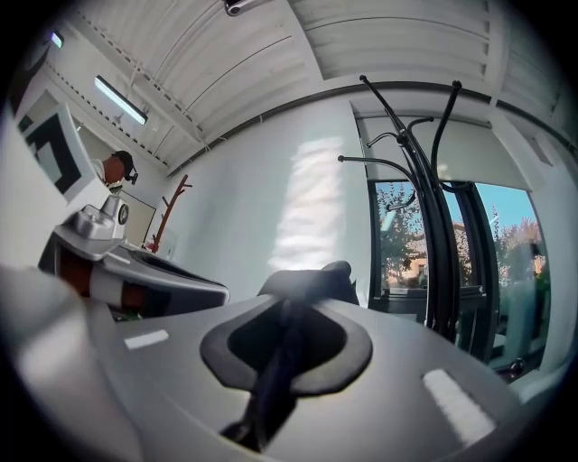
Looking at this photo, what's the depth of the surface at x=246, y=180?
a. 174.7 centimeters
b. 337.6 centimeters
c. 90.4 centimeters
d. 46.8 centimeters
c

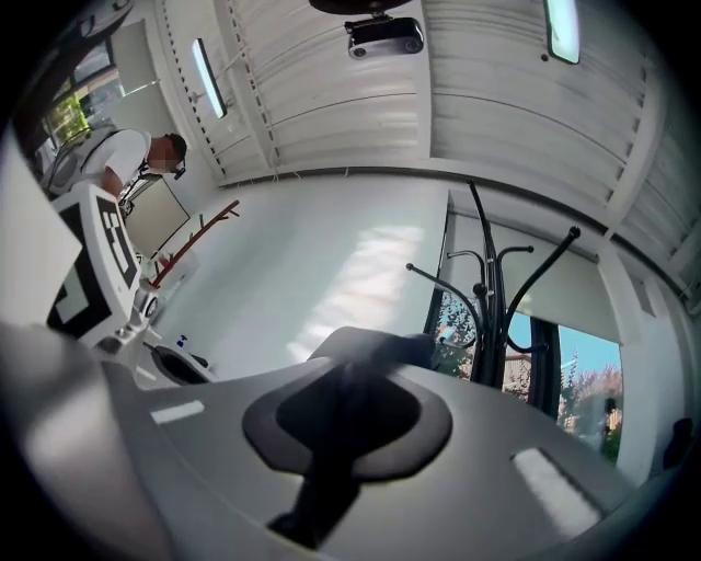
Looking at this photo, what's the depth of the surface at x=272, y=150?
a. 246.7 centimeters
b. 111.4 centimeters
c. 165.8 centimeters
c

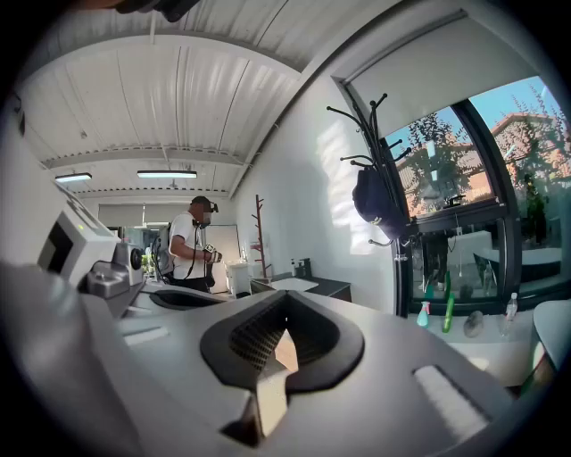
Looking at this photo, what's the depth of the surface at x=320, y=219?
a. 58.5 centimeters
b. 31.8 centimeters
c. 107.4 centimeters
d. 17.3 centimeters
c

